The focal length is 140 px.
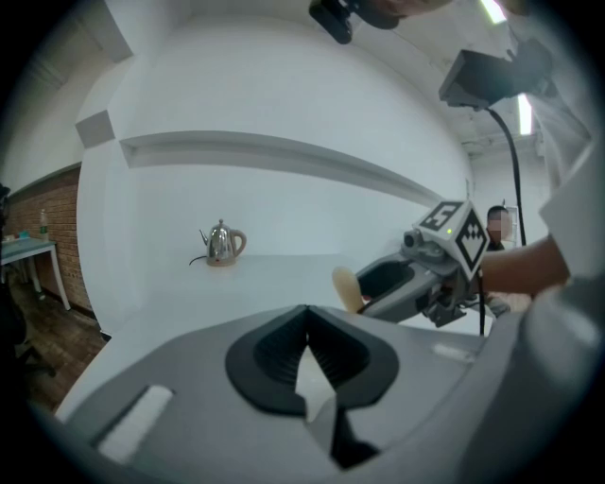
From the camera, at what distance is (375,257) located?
114.9 centimetres

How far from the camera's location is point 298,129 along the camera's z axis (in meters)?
0.666

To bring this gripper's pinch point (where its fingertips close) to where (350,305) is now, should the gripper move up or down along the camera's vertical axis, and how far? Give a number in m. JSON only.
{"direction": "down", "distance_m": 0.022}

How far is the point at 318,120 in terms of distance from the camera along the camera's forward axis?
691mm

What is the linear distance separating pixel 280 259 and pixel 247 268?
0.720 feet

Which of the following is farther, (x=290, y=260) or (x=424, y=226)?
(x=290, y=260)

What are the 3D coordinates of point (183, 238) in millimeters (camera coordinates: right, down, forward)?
(-682, -2, 696)

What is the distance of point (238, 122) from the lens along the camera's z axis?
569 millimetres

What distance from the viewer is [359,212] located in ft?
3.345

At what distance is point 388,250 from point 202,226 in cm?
145.5

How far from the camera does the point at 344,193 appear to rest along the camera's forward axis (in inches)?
37.67

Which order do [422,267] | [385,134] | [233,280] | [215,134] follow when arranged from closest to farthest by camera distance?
1. [422,267]
2. [233,280]
3. [215,134]
4. [385,134]

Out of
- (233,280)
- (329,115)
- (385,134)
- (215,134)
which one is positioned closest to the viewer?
(233,280)

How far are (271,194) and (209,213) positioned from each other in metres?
0.377

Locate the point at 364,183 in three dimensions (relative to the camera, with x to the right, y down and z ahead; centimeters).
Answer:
(47.8, -42.0, 99.5)

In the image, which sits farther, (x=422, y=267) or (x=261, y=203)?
(x=261, y=203)

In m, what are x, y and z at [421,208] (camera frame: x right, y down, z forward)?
(1.301, -0.334, 1.273)

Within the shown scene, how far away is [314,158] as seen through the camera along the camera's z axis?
854 millimetres

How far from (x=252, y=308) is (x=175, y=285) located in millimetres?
312

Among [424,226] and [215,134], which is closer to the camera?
[424,226]

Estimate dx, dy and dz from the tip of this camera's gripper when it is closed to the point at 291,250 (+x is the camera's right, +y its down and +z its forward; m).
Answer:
(-0.070, 0.016, 0.799)

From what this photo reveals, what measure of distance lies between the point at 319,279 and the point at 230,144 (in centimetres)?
87.7

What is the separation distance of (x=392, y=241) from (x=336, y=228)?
641 mm

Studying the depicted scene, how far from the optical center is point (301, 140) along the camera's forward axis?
2.227ft

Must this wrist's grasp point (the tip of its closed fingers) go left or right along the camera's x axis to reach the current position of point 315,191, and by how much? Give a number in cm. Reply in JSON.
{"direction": "right", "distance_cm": 8.1}

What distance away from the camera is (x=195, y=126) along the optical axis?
0.503 meters

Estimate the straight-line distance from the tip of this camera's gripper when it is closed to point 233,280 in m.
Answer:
0.501
